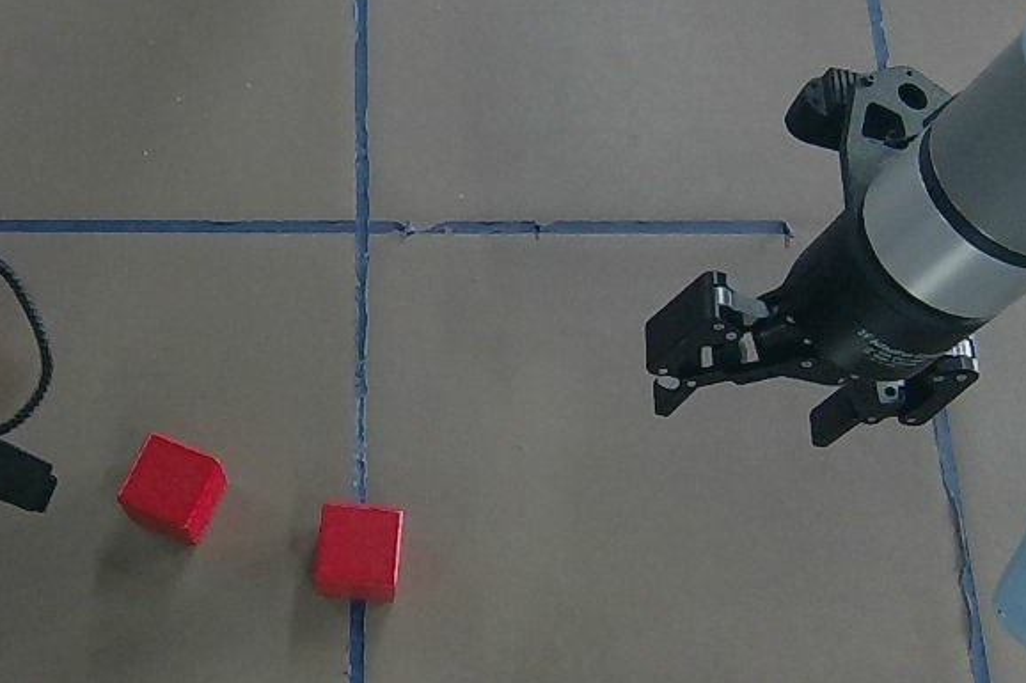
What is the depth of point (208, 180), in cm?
90.7
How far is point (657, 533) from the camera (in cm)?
81.9
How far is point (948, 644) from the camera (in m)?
0.794
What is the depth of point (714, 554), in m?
0.817
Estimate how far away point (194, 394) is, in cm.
85.5
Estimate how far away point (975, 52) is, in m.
0.954
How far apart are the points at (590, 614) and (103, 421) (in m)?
0.349
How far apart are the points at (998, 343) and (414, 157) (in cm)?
43.3
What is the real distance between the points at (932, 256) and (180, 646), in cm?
51.2
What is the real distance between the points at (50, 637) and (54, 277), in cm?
25.4
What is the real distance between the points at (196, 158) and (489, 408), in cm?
28.8
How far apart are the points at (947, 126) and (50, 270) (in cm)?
61.4
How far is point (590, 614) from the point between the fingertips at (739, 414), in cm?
19.5
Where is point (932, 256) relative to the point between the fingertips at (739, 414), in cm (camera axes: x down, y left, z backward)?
-6.7, -2.3, 18.6
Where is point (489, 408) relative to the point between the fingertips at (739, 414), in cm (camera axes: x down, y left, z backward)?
0.2, 12.0, -18.4
